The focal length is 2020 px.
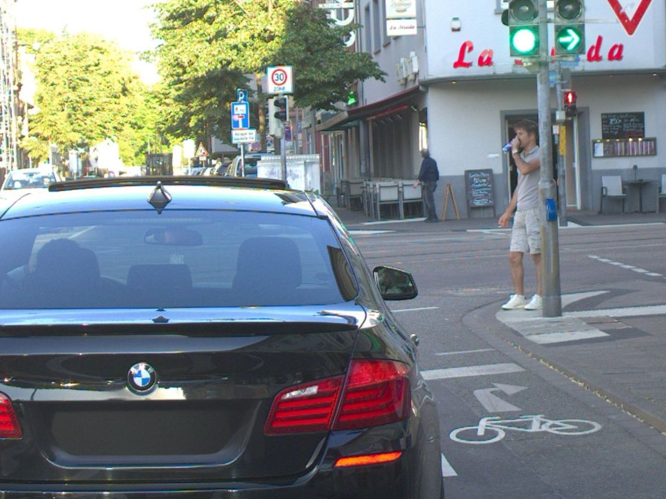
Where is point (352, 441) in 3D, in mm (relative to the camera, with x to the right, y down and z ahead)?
(56, 550, 5837)

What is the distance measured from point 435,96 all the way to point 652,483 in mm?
40441

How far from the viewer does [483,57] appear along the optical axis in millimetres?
46683

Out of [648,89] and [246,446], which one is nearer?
[246,446]

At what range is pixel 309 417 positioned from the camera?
5820mm

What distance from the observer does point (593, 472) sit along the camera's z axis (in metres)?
9.73

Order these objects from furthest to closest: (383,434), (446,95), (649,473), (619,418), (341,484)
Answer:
1. (446,95)
2. (619,418)
3. (649,473)
4. (383,434)
5. (341,484)

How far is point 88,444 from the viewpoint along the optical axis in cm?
581

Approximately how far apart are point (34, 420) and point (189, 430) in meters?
0.48

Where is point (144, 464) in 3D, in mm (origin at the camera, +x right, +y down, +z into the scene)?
(-538, 612, 5782)

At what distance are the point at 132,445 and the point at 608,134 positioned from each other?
41835 mm

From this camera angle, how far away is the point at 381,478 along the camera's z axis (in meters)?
5.79

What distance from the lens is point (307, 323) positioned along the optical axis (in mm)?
5792

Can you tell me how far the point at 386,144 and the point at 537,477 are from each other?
182 feet

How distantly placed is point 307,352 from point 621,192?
136ft

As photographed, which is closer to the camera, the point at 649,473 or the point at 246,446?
the point at 246,446

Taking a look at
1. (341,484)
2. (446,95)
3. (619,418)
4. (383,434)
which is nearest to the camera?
(341,484)

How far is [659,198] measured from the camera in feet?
154

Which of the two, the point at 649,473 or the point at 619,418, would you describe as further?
the point at 619,418

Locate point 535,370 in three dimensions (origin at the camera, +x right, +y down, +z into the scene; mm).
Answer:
(1402, 833, 14079)

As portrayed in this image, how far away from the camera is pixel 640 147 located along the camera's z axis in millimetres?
46946

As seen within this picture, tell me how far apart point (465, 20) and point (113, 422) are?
41.5 metres

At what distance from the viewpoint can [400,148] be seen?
60577mm
